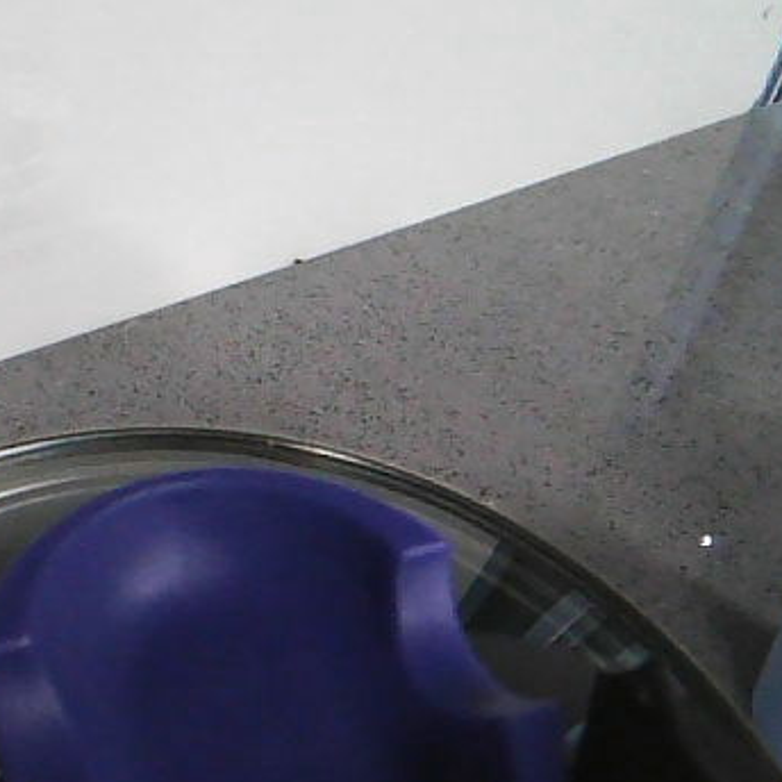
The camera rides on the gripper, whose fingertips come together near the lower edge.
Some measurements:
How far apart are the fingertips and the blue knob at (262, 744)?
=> 0.5 cm, roughly.
